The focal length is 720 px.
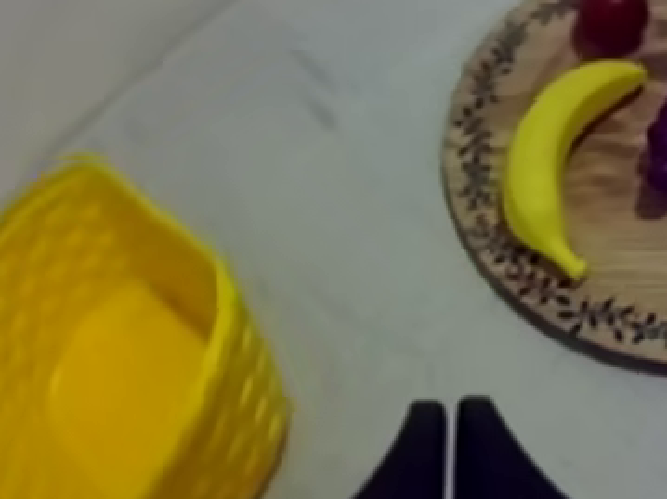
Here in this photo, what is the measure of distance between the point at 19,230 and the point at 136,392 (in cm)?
13.7

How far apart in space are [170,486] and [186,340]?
168 mm

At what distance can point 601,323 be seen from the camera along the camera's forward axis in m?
0.368

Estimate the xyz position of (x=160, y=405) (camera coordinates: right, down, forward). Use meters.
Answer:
(-0.117, 0.102, 0.463)

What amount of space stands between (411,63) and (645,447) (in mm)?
324

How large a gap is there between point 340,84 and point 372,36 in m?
0.051

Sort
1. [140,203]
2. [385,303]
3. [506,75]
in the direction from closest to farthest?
[140,203], [385,303], [506,75]

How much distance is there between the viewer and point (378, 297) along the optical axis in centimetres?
44.2

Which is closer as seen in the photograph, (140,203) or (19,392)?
(140,203)

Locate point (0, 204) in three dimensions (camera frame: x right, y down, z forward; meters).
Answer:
(-0.330, -0.046, 0.654)

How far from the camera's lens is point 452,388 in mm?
395

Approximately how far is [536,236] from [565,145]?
70 millimetres

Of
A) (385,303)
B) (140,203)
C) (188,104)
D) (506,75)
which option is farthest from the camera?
(188,104)

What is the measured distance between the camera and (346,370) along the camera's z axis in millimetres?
427

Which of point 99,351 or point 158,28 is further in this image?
point 158,28

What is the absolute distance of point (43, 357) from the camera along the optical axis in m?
0.504

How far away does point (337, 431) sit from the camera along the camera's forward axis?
0.410 m

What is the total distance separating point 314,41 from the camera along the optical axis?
22.72 inches

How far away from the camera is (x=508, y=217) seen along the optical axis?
40.0cm

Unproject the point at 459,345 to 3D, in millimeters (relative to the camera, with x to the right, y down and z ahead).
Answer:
(72, 55, 406)

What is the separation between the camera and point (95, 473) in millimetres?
457

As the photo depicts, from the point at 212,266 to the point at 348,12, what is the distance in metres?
0.315

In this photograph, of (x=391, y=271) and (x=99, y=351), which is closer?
(x=391, y=271)
